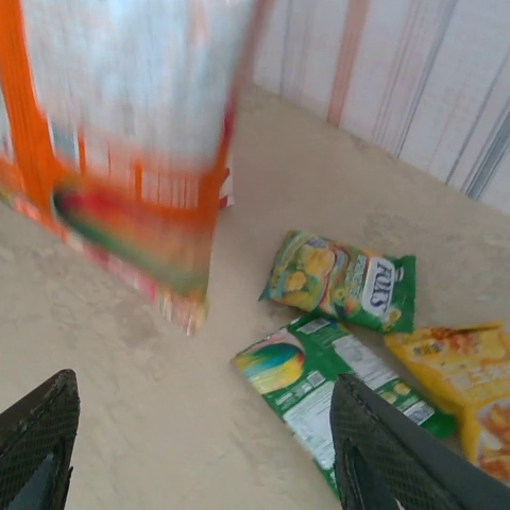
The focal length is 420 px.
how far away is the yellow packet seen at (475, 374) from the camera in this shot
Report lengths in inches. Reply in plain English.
Maybe 15.8 inches.
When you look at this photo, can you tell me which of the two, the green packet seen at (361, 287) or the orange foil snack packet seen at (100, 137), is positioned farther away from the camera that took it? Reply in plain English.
The green packet is the farther one.
